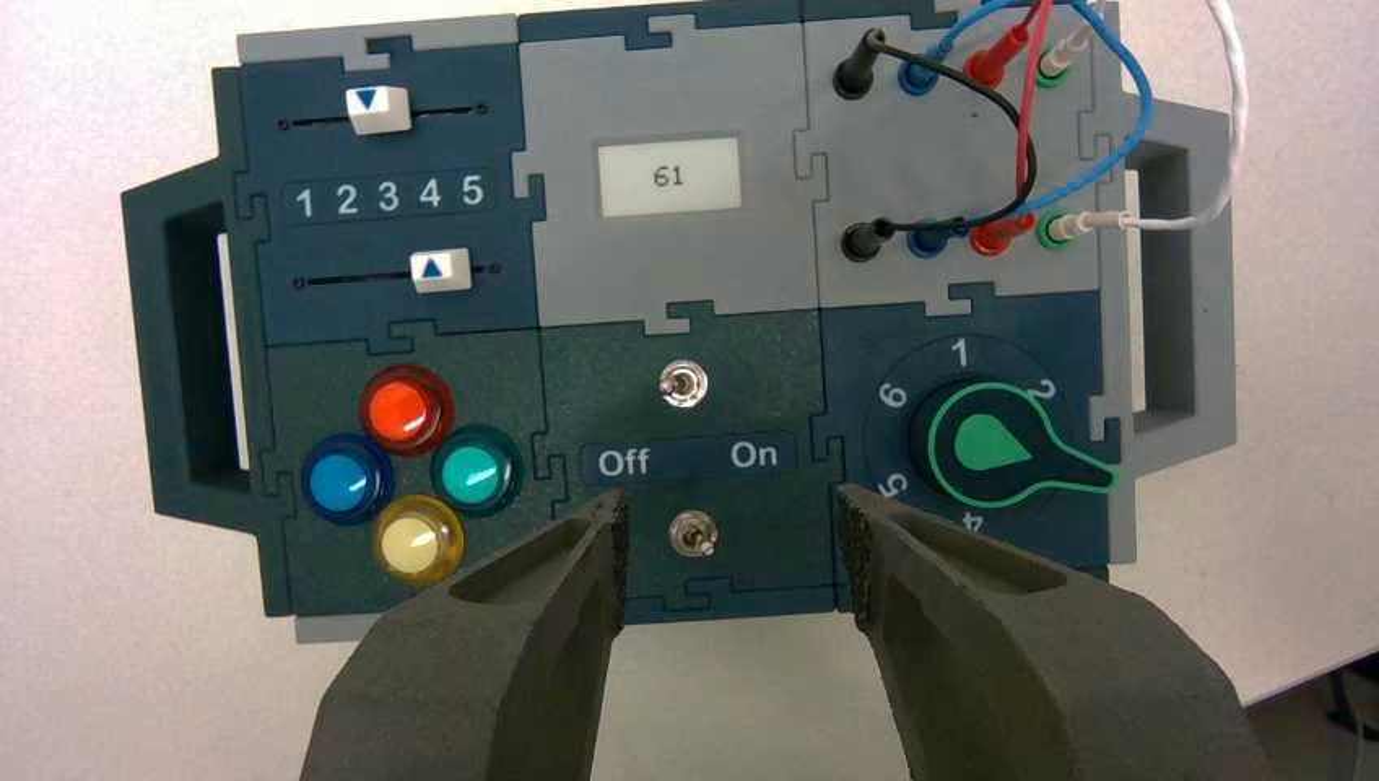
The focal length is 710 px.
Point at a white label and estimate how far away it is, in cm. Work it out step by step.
Location: (672, 178)
Opposite edges: (600, 182), (739, 172)
Size in pixels = sqrt((739 - 600)^2 + (182 - 172)^2) = 139 px
Actual size ≈ 4.9 cm
Depth = focal length * actual size / size in pixels = 710 * 4.9 / 139 = 25.0 cm
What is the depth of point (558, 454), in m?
0.252
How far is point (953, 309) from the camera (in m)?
0.247
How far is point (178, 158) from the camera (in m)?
0.336
